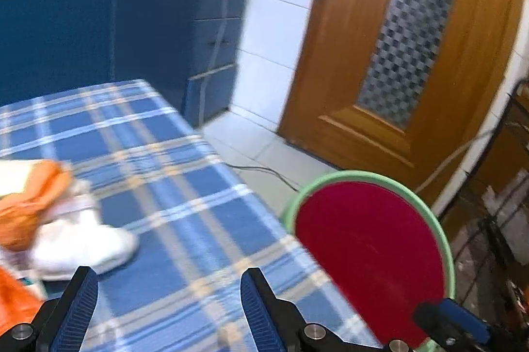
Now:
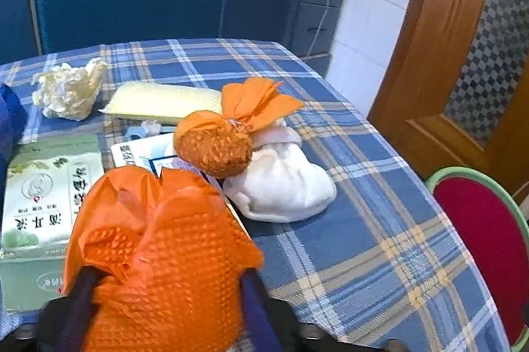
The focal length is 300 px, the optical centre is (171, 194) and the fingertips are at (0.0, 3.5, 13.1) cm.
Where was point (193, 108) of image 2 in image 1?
[16, 186]
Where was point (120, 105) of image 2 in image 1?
out of view
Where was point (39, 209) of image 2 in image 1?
out of view
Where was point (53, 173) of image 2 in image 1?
out of view
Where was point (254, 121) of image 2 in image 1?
[42, 200]
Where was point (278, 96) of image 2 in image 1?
[60, 173]
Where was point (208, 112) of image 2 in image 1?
[13, 195]
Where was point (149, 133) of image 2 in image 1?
out of view
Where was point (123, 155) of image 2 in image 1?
out of view
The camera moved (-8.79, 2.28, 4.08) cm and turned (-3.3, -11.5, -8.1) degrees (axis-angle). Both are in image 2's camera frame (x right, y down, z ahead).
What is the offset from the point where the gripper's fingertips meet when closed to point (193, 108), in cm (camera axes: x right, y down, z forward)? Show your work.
Match in image 1: (16, 186)
Lens distortion: too large to triangulate
Estimated depth ~ 20.1 cm
Right of the camera ~ 1.5 cm
Down from the camera ~ -6.0 cm
From the fingertips = (right, down, depth) - fingertips = (1.5, -6.0, 20.1) - (0.0, 3.5, 13.1) = (1.5, -9.5, 7.0) cm
If I closed now, would that point be between the fingertips? no
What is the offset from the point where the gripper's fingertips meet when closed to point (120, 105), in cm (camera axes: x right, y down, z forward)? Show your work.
Match in image 1: out of view, so can't triangulate
Estimated depth ~ 20.2 cm
Right of the camera ~ -3.6 cm
Down from the camera ~ -6.3 cm
From the fingertips = (right, down, depth) - fingertips = (-3.6, -6.3, 20.2) - (0.0, 3.5, 13.1) = (-3.6, -9.8, 7.1) cm
If I closed now, would that point be between the fingertips? no
